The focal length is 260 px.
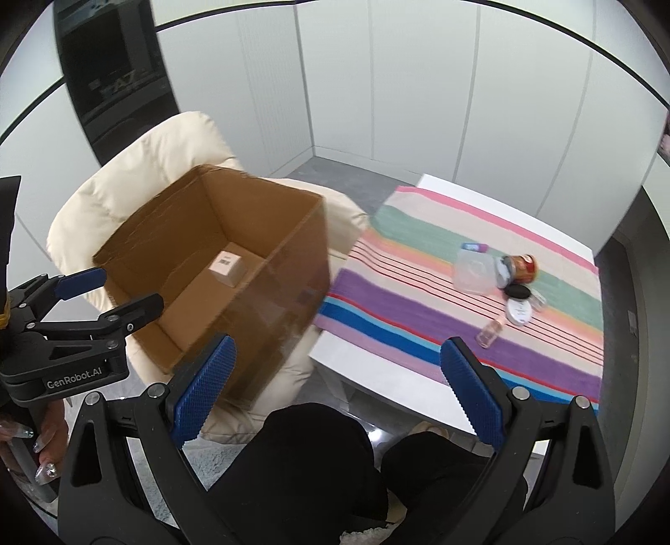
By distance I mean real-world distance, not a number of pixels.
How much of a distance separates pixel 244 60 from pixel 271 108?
32.0 cm

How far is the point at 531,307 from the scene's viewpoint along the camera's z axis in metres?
0.367

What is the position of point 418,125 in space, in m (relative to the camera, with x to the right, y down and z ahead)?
(0.387, -0.654, 1.051)

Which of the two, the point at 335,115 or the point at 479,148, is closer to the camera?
the point at 479,148

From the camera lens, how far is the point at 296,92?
1185 mm

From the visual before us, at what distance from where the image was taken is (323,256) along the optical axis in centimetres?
38.3

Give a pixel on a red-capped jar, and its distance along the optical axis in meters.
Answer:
[521,266], 0.376 meters

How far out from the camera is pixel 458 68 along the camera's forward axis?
2.393 feet

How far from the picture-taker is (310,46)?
98.4 centimetres

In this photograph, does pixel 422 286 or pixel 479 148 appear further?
pixel 479 148

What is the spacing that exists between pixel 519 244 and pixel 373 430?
663 millimetres

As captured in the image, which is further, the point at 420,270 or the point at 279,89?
the point at 279,89

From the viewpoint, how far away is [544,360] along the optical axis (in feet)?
1.034

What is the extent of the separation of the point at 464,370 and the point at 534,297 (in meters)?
0.434

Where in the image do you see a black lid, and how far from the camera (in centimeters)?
(515, 291), 37.3 centimeters

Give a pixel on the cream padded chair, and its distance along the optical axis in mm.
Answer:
[126,189], 411 mm

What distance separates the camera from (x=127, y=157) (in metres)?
0.404

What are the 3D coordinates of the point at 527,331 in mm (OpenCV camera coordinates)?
(338, 118, 353)

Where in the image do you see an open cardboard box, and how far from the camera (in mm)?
(289, 289), 326 mm

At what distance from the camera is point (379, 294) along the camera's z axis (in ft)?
1.398

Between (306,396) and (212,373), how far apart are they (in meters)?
0.771

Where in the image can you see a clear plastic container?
(473, 271)

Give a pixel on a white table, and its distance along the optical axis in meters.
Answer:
(369, 373), 0.348 meters
